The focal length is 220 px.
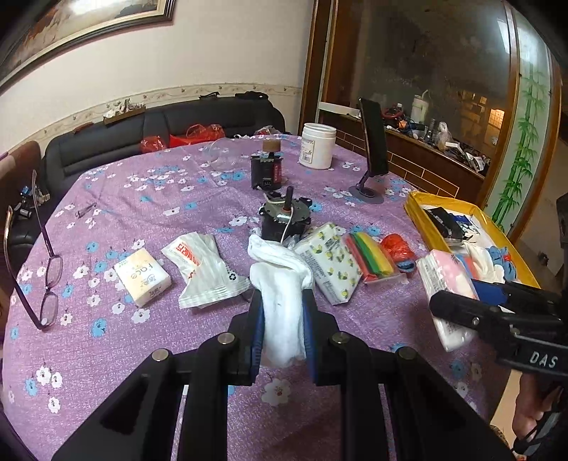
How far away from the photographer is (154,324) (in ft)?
0.56

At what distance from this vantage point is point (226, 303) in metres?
0.21

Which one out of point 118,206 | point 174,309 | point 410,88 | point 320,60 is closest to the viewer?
point 174,309

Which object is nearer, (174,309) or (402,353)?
(402,353)

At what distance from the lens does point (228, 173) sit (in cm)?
44.0

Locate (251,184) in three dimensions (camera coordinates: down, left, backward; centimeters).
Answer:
(-10.5, 6.1, -40.7)

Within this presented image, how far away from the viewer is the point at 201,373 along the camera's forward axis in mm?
58

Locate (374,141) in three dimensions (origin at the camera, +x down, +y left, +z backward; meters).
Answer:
(-0.191, -0.178, -0.371)

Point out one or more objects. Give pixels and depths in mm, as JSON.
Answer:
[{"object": "lemon-print tissue pack", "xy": [328, 262], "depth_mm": 203}, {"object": "black motor", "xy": [284, 216], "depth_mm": 245}, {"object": "white sock", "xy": [282, 284], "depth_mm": 115}]

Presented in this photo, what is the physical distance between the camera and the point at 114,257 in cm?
22.6

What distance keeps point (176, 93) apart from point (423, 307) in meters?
1.79

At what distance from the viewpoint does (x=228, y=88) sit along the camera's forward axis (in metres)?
1.38

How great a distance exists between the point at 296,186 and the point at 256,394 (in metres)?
0.36

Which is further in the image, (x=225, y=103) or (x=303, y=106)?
(x=303, y=106)

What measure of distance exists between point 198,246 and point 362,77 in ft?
5.55

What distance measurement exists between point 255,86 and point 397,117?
1.16 metres

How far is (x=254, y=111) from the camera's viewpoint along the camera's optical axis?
1.42 meters

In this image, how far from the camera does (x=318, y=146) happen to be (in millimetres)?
484
